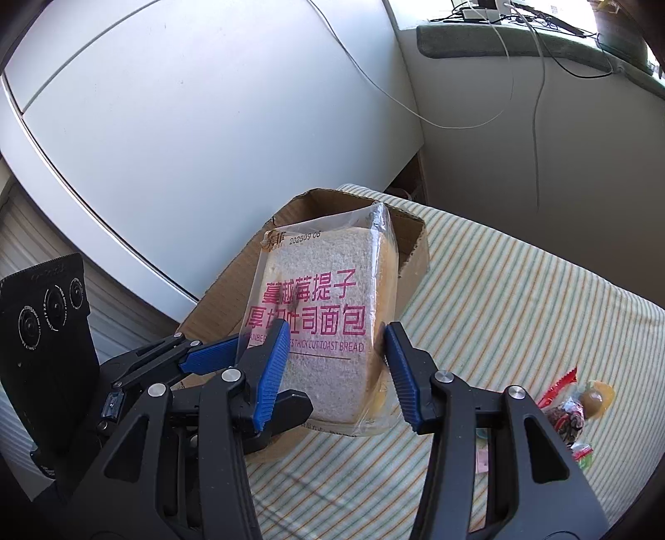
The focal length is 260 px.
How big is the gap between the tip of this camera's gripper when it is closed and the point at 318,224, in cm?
5.8

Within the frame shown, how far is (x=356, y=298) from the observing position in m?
0.106

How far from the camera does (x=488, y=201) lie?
0.567 meters

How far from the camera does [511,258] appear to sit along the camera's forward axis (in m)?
0.214

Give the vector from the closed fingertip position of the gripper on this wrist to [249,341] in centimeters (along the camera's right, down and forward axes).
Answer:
(-4.9, 0.9, 0.7)

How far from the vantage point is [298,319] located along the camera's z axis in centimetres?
12.2

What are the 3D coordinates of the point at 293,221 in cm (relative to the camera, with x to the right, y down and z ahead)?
(-5.0, -5.1, 31.2)

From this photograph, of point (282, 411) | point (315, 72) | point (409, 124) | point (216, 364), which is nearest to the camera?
point (282, 411)

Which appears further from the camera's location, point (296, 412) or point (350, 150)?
point (350, 150)

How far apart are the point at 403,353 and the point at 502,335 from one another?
15.4cm

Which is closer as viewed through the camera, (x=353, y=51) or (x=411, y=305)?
(x=411, y=305)

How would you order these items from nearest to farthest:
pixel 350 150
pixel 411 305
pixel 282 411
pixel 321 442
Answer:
pixel 282 411 → pixel 321 442 → pixel 411 305 → pixel 350 150

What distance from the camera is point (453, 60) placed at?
1.148ft

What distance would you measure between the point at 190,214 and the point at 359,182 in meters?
0.317

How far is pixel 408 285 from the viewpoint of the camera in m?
0.209

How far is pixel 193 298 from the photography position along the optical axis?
31.6cm

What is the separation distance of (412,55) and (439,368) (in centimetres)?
58.0

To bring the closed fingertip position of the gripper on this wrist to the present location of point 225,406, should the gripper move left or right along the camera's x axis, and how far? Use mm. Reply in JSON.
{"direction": "left", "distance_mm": 31}

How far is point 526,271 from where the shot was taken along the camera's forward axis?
20.0 cm

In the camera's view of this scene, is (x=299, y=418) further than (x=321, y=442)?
No

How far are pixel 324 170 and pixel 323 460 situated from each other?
39.7 cm

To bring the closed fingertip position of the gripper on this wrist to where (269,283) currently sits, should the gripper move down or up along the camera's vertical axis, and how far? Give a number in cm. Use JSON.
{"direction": "up", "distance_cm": 2.4}

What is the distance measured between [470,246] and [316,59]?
0.342m

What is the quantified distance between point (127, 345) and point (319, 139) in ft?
1.712

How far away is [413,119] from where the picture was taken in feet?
1.720

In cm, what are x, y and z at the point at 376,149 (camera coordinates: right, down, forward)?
(8.5, -22.7, 47.6)

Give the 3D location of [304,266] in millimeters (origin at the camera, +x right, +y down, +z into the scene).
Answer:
(-15, 2, 132)
